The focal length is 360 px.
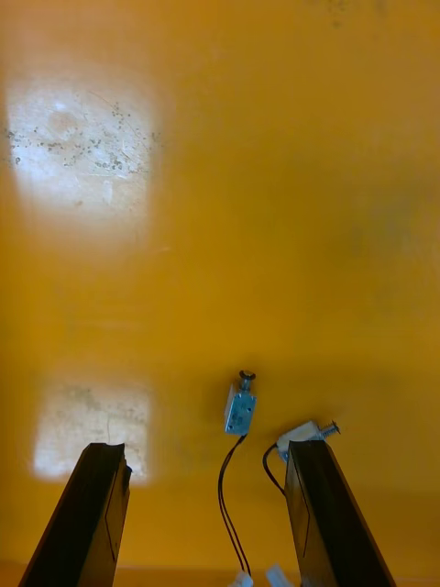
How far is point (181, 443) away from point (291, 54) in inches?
6.60

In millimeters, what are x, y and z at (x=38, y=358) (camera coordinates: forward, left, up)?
(157, 75, -32)

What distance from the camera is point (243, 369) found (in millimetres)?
159

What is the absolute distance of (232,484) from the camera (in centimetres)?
17.4

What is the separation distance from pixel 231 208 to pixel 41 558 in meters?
0.118

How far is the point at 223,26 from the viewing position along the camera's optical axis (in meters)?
0.127

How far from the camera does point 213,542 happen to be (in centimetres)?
18.2

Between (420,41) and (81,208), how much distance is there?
0.140 meters

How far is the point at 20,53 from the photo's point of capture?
128 mm

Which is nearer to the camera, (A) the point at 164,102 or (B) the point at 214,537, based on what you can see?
(A) the point at 164,102

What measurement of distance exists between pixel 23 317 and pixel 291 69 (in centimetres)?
14.5

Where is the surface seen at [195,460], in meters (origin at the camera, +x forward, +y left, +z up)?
(0.170, 0.007, -0.084)

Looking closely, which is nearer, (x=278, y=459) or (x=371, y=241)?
(x=371, y=241)

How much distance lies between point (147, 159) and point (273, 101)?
52mm

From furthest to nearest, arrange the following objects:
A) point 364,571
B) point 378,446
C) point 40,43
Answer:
point 378,446 → point 40,43 → point 364,571

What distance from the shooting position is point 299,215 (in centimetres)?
14.3

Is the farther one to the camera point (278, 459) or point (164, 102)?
point (278, 459)

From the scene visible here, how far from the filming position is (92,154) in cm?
13.7

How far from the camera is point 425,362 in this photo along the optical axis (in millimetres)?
159

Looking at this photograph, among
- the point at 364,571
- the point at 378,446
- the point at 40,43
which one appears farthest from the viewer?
the point at 378,446

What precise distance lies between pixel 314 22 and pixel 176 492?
0.208 meters

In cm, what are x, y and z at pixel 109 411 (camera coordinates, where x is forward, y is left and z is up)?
(16.3, 4.6, -5.8)

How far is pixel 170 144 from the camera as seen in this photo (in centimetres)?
13.6
